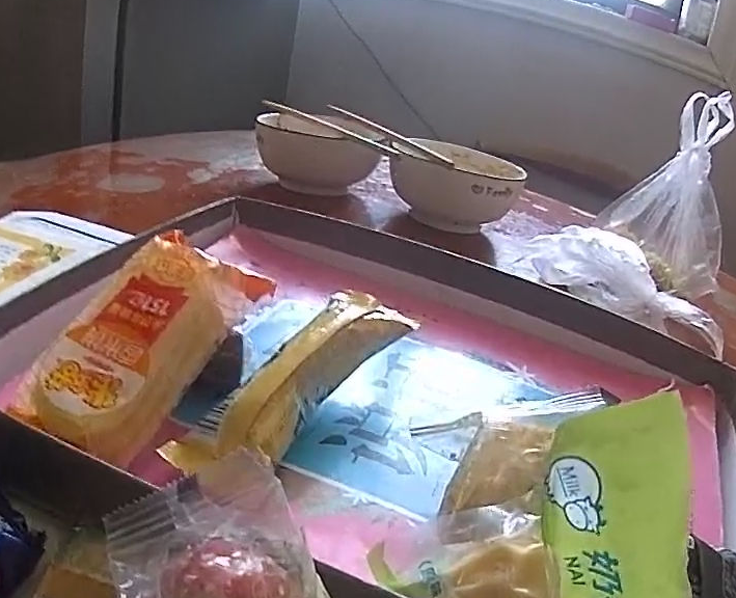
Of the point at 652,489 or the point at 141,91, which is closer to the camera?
the point at 652,489

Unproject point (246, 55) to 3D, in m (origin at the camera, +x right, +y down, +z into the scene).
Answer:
(-0.233, -0.512, 1.229)

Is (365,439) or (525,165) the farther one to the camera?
(525,165)

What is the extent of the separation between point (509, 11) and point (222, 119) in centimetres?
62.4

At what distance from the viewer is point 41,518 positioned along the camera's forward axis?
0.577 ft

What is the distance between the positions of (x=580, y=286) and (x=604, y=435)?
0.979 ft

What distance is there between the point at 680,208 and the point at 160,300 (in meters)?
0.43

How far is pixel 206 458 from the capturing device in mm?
195

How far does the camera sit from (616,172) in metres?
1.25

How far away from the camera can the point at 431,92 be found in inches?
53.44

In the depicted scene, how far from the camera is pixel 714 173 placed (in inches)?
46.44

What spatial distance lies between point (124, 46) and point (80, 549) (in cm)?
95.2

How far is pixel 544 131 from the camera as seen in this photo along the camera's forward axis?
1.30 metres

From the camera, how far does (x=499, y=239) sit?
54.1 centimetres

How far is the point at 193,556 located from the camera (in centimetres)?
12.1

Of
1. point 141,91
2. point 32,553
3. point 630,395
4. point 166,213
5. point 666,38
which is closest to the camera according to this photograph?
point 32,553

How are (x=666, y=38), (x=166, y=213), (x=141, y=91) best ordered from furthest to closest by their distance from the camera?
(x=666, y=38), (x=141, y=91), (x=166, y=213)

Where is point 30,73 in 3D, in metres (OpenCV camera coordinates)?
(-0.517, -0.403, 0.887)

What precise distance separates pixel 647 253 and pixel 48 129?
0.87 m

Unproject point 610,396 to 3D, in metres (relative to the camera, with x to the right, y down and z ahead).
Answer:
(0.120, 0.042, 0.297)

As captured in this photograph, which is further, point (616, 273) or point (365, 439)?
point (616, 273)

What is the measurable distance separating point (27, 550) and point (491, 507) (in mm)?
128

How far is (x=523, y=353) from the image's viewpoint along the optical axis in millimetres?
318
